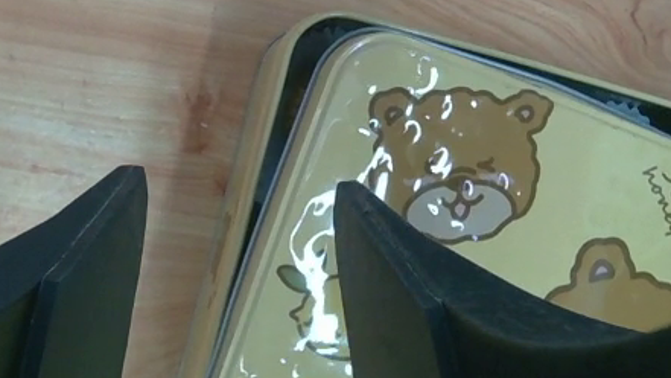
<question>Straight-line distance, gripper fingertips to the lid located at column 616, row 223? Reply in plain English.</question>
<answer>I'd put it at 145 millimetres.</answer>
